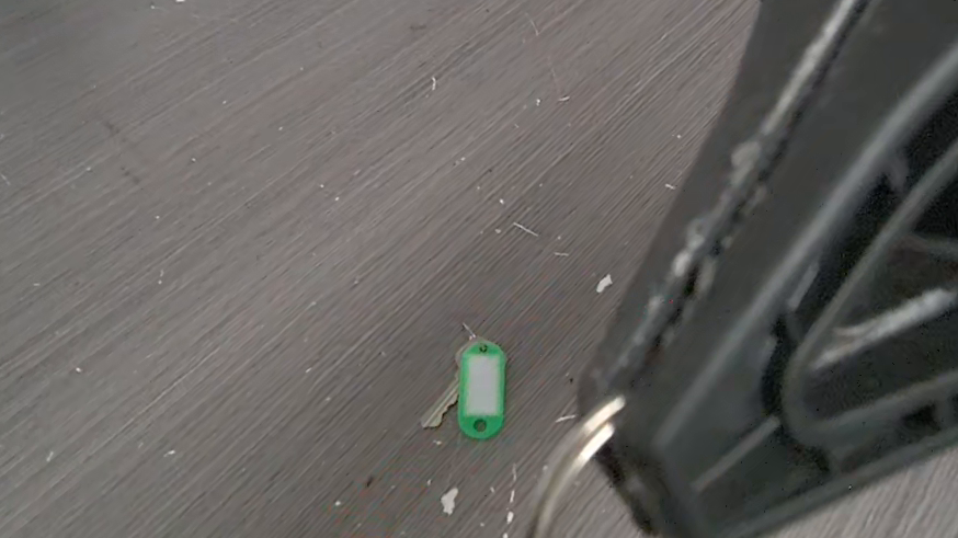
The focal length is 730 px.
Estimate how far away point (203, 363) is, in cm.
36.8
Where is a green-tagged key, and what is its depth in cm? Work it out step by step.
Pixel: (479, 379)
Endpoints: (481, 340), (481, 438)
Size in pixels = 438 - 340 = 98 px
True size ≈ 4.6 cm
Distance from the camera = focal length × true size / size in pixels = 730 × 4.6 / 98 = 34.3 cm
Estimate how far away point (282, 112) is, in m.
0.479
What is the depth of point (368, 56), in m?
0.515
